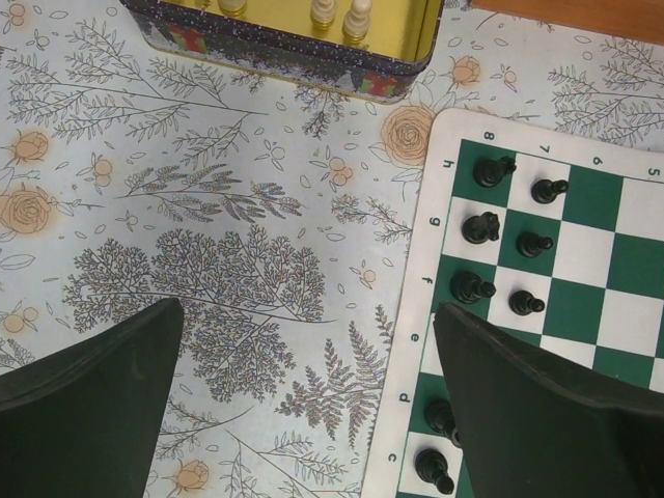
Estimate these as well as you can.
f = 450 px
Looking at this frame, how far are the fingertips from the cream-white pawn at (355, 26)?
a) 13.1 cm
b) 19.7 cm

b

How far is the board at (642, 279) from the end effector fingertips?
a) 25.2 cm
b) 44.8 cm

a

